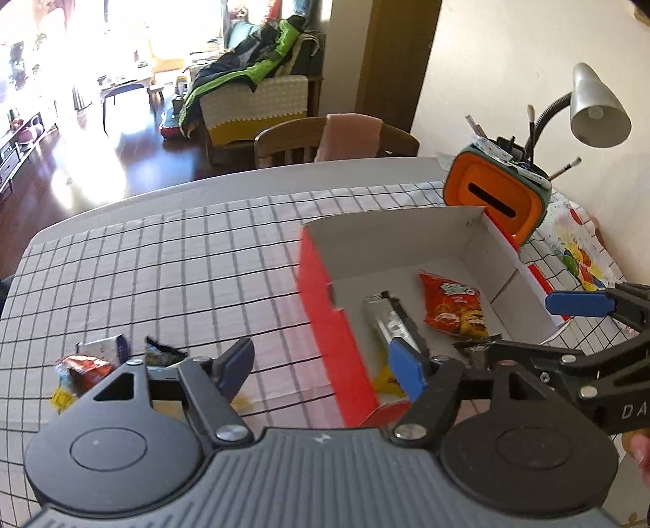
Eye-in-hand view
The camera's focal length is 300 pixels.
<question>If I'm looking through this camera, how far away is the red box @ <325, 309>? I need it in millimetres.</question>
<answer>The z-distance from the camera to the red box @ <325, 309> is 292 millimetres.</answer>
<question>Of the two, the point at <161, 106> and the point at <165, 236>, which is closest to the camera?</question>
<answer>In this photo, of the point at <161, 106> and the point at <165, 236>, the one closer to the camera is the point at <165, 236>.</answer>
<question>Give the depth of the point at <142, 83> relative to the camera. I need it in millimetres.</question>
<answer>The camera sees the point at <142, 83> at a depth of 2292 millimetres.</answer>
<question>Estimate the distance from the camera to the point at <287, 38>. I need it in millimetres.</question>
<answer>The camera sees the point at <287, 38> at a depth of 1500 millimetres.</answer>
